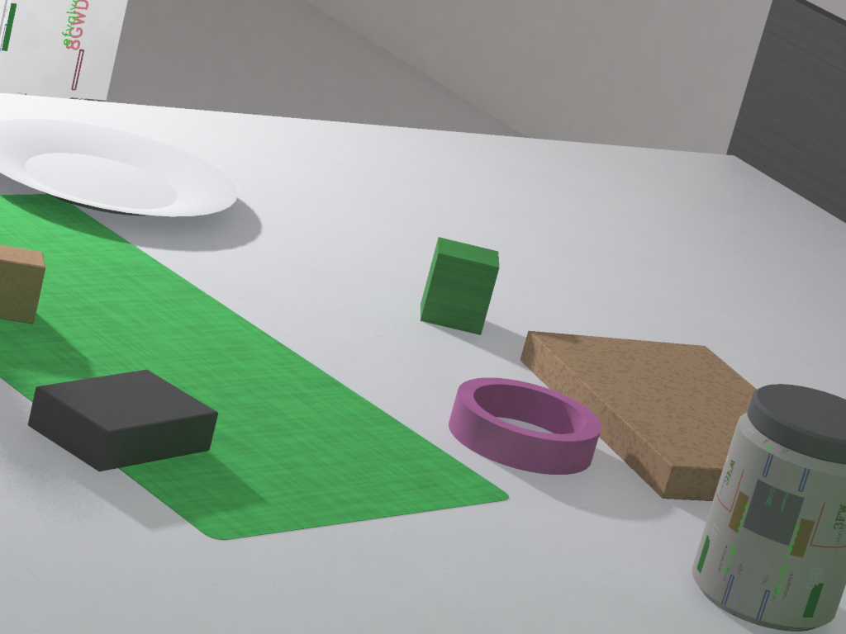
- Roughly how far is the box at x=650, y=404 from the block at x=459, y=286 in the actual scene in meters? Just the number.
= 0.19
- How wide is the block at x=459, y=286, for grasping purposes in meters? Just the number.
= 0.05
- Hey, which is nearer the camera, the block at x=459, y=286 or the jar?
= jar
